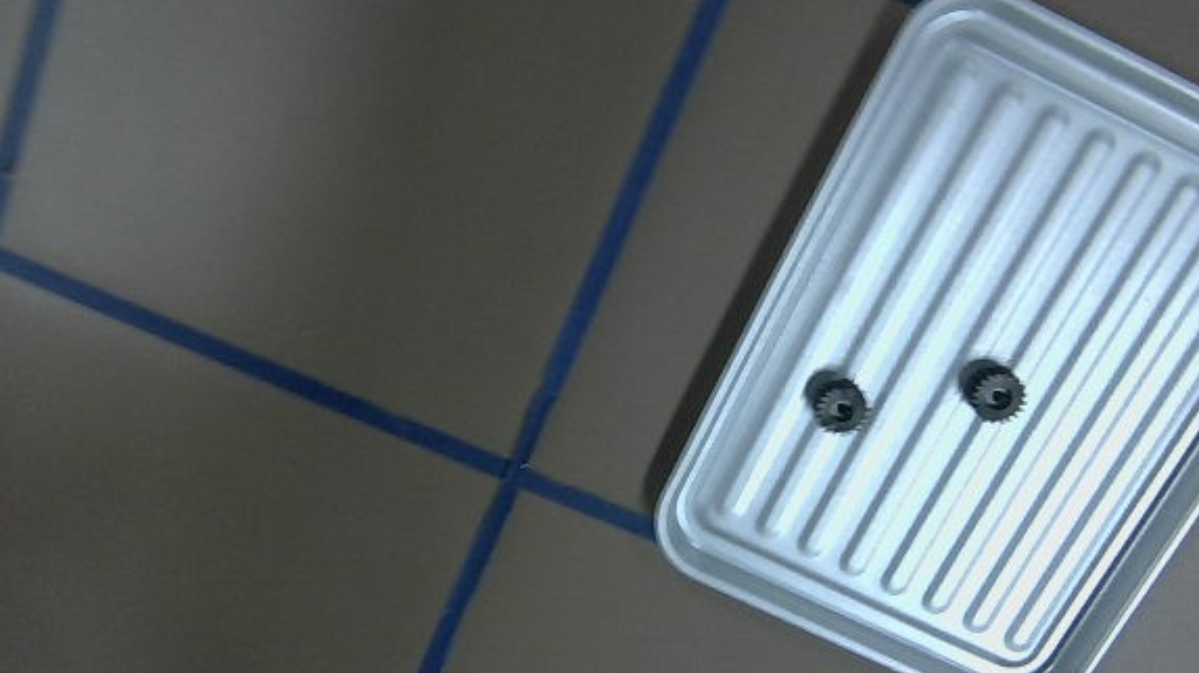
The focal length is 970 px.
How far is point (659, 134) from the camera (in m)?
0.38
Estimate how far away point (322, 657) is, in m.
0.45
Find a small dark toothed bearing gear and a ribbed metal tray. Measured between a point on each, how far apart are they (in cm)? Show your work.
Small dark toothed bearing gear: pixel (991, 385), depth ≈ 38.7 cm
Ribbed metal tray: pixel (1037, 203), depth ≈ 37.8 cm
Offset across the image ≈ 7.2 cm
Depth offset = 38.7 − 37.8 = 0.9 cm
Distance = √(offset across the image² + depth offset²) = √(7.2² + 0.9²) = 7.3 cm
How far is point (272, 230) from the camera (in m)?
0.40
